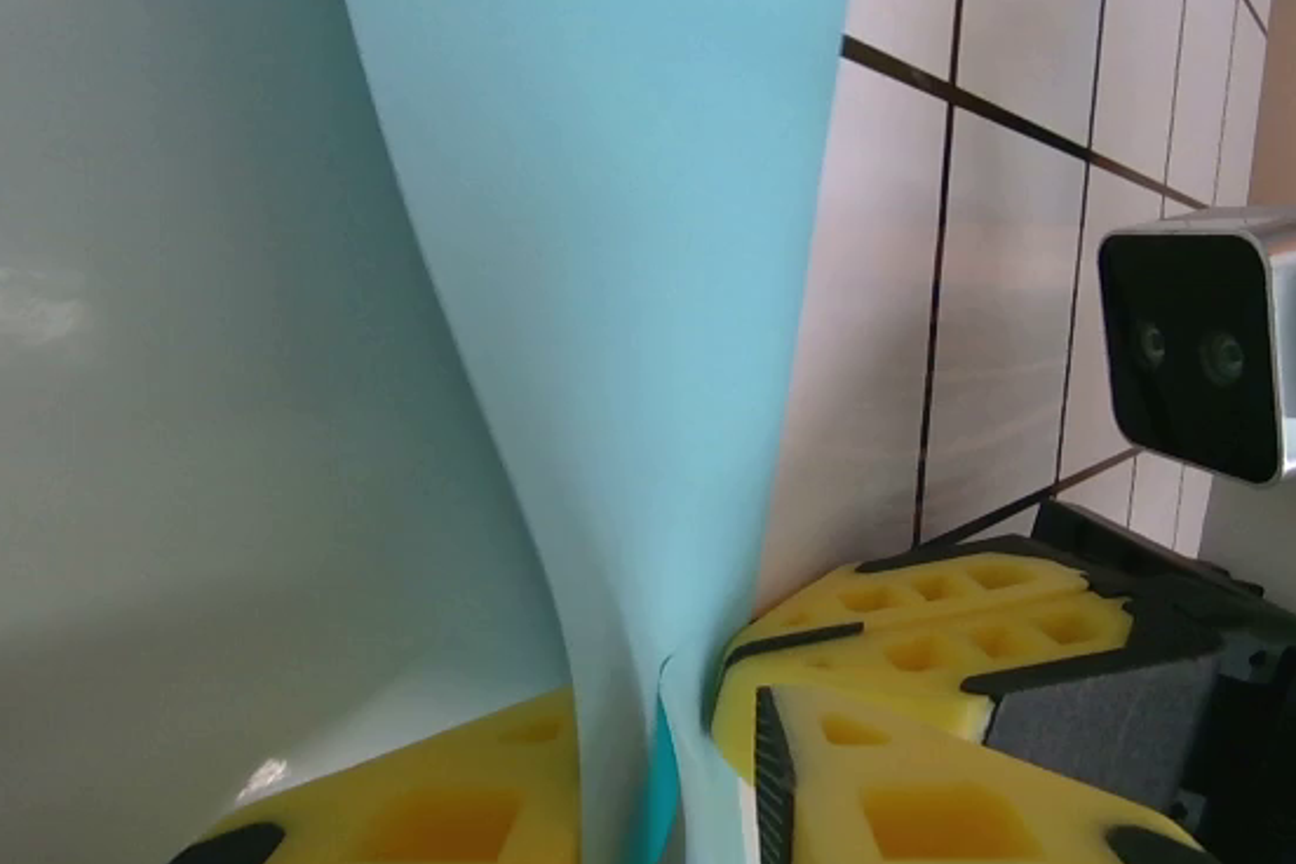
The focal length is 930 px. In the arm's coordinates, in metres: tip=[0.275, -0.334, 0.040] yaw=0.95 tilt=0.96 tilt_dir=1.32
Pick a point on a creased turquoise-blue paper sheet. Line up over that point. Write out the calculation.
Creased turquoise-blue paper sheet: at (599, 52)
Going straight down, the gripper lands at: (489, 645)
Error right in the picture ~ 0.019 m
Error up in the picture ~ 0.071 m
Picture right, in the arm's axes = (cos(yaw), sin(yaw)) = (cos(0.95), sin(0.95)) = (0.582, 0.813)
Picture up, in the arm's axes = (-sin(yaw), cos(yaw)) = (-0.813, 0.582)
Move = error right * picture right + error up * picture up = 0.019 * (0.582, 0.813) + 0.071 * (-0.813, 0.582) = (-0.047, 0.057) m
Goal = tip + move = (0.275, -0.334) + (-0.047, 0.057) = (0.228, -0.277) m
Distance to move = sqrt((-0.047)**2 + 0.057**2) = 0.074 m
Lined up already (within 0.02 m)? 0.074 >= 0.02, so no
